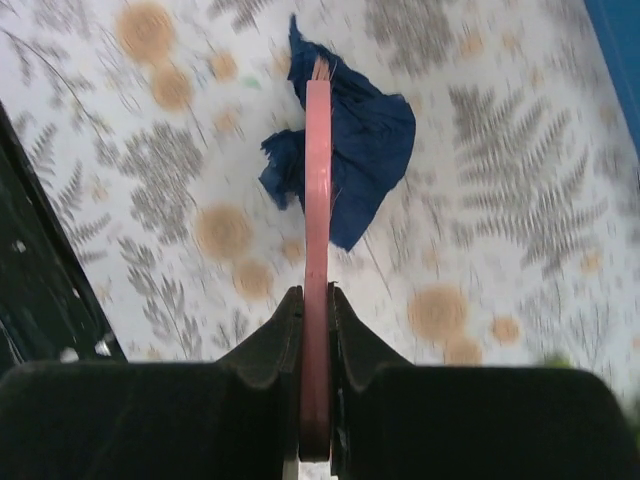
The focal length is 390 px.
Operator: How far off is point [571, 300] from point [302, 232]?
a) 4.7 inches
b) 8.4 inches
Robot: b) 8.4 inches
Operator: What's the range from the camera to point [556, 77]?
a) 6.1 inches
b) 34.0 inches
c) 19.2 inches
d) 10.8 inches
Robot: d) 10.8 inches
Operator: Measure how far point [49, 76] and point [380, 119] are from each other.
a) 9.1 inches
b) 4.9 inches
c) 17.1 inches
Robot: a) 9.1 inches
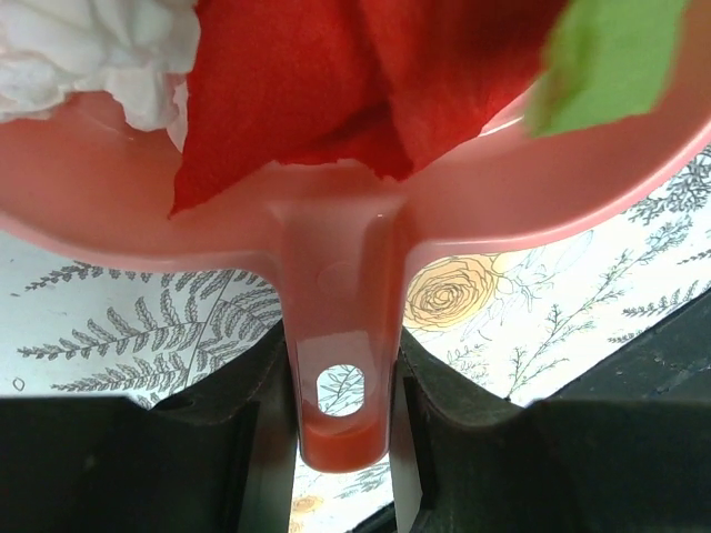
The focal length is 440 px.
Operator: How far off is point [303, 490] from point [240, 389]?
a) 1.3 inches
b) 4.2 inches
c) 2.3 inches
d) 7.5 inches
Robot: d) 7.5 inches
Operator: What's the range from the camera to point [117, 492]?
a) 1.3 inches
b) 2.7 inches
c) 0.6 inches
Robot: a) 1.3 inches
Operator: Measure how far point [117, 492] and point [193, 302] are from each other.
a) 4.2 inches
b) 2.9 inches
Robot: a) 4.2 inches
